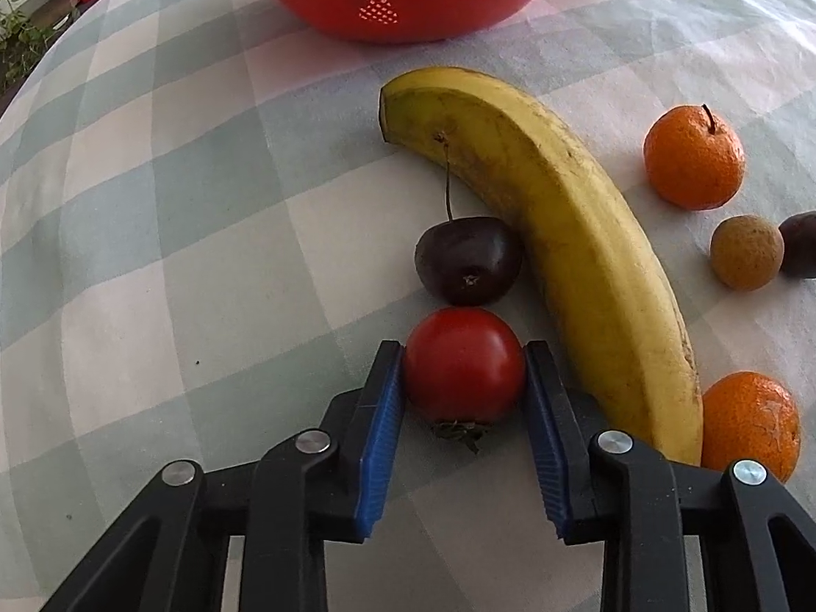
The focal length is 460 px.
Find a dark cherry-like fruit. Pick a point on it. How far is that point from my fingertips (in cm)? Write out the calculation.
Where the fingertips would meet: at (461, 359), depth ~ 13.1 cm
Dark cherry-like fruit: at (470, 261), depth ~ 12.1 cm
Ahead = object depth - fingertip depth = 12.1 - 13.1 = -1.0 cm
Right of the fingertips ~ 0.2 cm
Down from the fingertips ~ -2.9 cm
Distance = sqrt(ahead**2 + right**2 + down**2) = sqrt((-1.0)**2 + 0.2**2 + (-2.9)**2) = 3.1 cm
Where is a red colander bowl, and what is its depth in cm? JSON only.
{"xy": [403, 13], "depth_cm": 16.5}
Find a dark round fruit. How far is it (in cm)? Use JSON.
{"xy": [811, 245], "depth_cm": 12.8}
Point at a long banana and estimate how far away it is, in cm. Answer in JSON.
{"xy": [550, 241], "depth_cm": 12.0}
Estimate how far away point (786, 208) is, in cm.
15.6
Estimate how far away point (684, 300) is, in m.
0.138
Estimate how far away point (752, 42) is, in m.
0.214
